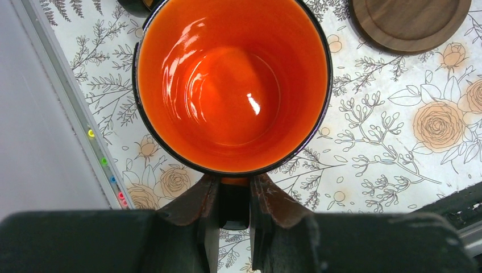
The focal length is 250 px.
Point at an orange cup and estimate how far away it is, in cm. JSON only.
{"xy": [231, 71], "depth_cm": 14.5}
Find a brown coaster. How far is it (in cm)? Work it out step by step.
Location: (407, 27)
Opposite edges: (356, 27), (458, 27)
Apparent span = 458 - 356 = 102 px
Actual span: about 7.6 cm
Distance from the camera = focal length * actual span / apparent span = 250 * 7.6 / 102 = 18.6 cm
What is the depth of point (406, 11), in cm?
18.9
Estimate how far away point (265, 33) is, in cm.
12.9
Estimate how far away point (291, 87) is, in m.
0.134
